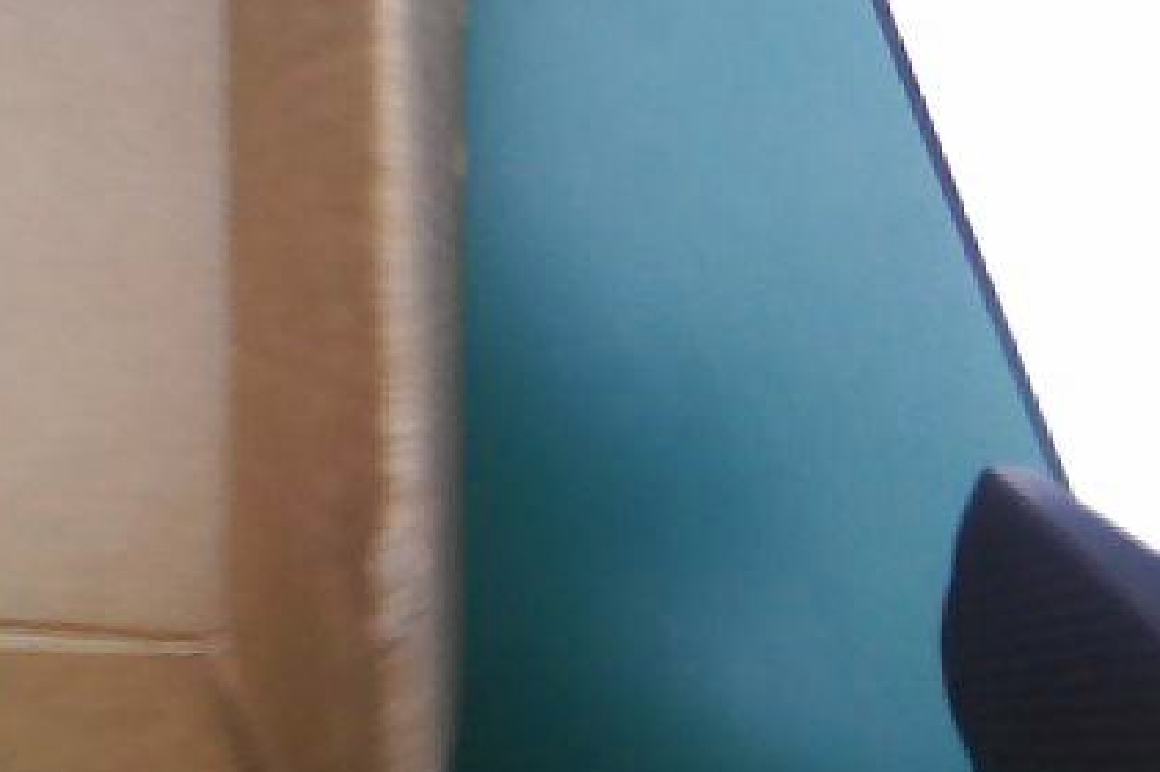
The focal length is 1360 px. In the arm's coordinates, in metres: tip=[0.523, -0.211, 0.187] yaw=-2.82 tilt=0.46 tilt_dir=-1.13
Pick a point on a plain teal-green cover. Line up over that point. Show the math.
Plain teal-green cover: at (742, 387)
Where the gripper would land: (494, 449)
Offset right in the image ~ 0.042 m
Offset up in the image ~ 0.011 m
Image right, in the arm's axes = (cos(yaw), sin(yaw)) = (cos(-2.82), sin(-2.82)) = (-0.949, -0.316)
Image up, in the arm's axes = (-sin(yaw), cos(yaw)) = (0.316, -0.949)
Move = offset right * image right + offset up * image up = 0.042 * (-0.949, -0.316) + 0.011 * (0.316, -0.949) = (-0.036, -0.024) m
Target = tip + move = (0.523, -0.211) + (-0.036, -0.024) = (0.487, -0.235) m
Distance to move = sqrt((-0.036)**2 + (-0.024)**2) = 0.043 m
Already lined up (within 0.02 m)? 0.043 >= 0.02, so no
